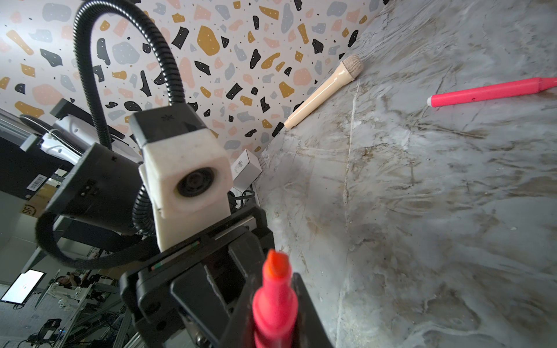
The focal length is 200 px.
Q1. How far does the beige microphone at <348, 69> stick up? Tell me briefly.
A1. It stands 4.1 centimeters high.

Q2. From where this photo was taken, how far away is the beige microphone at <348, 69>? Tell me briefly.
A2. The camera is 43.5 centimeters from the beige microphone at <348, 69>.

